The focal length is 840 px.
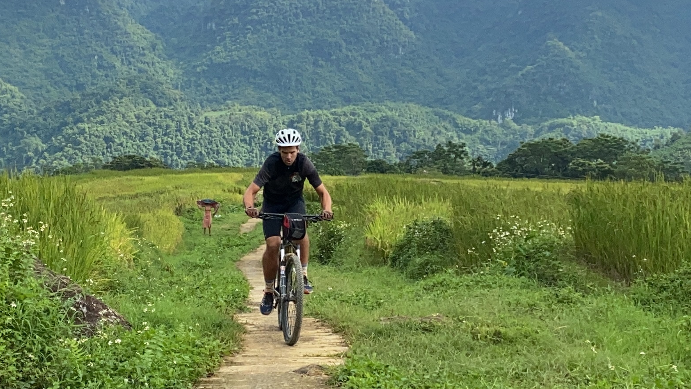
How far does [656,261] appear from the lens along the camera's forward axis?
1249 cm

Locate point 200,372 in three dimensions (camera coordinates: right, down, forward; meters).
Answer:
(-1.25, 1.51, 7.19)

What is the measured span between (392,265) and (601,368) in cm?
1036

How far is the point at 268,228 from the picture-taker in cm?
949

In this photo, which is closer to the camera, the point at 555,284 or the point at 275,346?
the point at 275,346

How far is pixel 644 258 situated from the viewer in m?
12.7

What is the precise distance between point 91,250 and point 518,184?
32678 mm

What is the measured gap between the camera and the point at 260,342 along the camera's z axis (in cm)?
924

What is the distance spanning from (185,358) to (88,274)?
15.3 feet

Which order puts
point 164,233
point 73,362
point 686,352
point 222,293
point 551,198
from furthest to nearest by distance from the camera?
point 164,233, point 551,198, point 222,293, point 686,352, point 73,362

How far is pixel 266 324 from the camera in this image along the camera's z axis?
10673 millimetres

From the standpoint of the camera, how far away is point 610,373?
664 cm

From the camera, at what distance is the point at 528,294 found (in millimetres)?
11332

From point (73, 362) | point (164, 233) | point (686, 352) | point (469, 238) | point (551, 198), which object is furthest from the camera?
point (164, 233)

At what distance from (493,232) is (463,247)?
0.85 m

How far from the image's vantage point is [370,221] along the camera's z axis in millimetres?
21095

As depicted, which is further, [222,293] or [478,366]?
[222,293]

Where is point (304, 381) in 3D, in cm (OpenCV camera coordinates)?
(-35, 154, 710)

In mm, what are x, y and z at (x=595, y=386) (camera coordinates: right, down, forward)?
(1683, 1298, 6009)

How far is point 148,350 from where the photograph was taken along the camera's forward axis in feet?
22.8

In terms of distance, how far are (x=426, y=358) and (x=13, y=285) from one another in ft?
11.8

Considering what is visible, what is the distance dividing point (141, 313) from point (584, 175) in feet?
195

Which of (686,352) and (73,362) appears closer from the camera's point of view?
(73,362)
